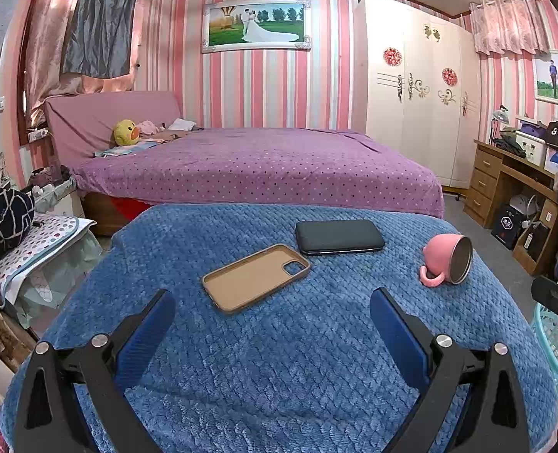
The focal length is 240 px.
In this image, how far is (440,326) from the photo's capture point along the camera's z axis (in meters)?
0.239

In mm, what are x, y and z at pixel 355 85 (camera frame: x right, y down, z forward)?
(914, -1661, 2359)

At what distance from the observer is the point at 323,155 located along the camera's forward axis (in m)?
1.112

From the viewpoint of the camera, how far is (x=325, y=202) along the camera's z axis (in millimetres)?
1039

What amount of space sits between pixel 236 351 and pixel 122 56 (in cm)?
225.3

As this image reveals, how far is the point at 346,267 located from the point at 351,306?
8.0 cm

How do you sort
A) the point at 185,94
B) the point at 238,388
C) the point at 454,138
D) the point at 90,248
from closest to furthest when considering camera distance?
the point at 238,388 < the point at 90,248 < the point at 454,138 < the point at 185,94

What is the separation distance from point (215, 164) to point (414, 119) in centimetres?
213.8

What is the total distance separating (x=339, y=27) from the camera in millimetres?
2056

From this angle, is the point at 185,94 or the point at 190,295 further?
the point at 185,94

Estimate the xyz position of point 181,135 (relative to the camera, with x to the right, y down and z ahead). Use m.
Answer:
(-0.926, -0.869, 2.018)

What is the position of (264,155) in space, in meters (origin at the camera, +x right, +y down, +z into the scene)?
(-0.067, -0.338, 1.107)

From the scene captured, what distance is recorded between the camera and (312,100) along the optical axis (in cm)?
255.4

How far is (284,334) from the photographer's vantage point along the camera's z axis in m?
0.248

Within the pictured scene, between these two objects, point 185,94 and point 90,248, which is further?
point 185,94

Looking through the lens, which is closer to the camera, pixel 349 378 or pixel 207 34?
pixel 349 378

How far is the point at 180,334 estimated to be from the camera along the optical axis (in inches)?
9.14

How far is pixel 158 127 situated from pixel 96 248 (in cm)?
200.8

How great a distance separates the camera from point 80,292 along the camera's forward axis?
25.4 centimetres

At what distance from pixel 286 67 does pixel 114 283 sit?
288.5 centimetres

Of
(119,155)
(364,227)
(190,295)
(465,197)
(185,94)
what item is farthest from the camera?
(185,94)

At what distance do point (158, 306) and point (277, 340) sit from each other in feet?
0.598

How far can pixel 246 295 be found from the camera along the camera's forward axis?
0.971 ft
